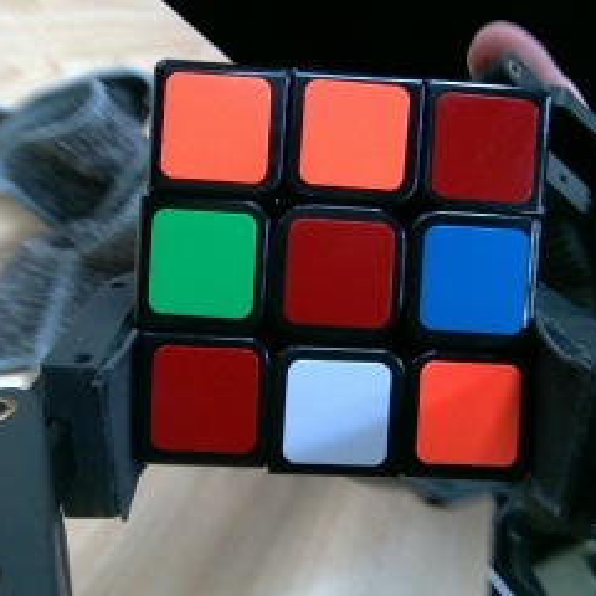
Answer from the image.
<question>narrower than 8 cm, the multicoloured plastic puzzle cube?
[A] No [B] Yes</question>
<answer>B</answer>
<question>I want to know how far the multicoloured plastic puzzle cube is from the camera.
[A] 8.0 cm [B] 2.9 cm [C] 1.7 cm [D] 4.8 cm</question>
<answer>A</answer>
